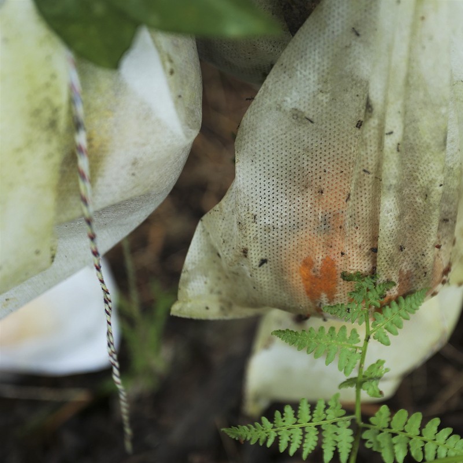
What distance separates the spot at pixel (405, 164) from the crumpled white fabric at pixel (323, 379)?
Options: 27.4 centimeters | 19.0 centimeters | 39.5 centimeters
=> 19.0 centimeters
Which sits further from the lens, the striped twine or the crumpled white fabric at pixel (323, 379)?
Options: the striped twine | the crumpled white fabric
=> the crumpled white fabric
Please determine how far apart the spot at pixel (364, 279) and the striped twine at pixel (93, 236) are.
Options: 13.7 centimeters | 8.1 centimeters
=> 13.7 centimeters
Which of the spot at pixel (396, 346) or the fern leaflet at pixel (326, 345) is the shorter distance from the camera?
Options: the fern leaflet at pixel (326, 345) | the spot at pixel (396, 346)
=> the fern leaflet at pixel (326, 345)
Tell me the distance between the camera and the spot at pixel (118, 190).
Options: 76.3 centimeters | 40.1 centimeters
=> 40.1 centimeters
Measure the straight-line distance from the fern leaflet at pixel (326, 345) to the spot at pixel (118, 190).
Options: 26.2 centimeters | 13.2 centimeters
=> 13.2 centimeters
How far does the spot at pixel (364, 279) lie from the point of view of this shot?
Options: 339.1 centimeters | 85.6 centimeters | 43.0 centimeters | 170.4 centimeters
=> 43.0 centimeters
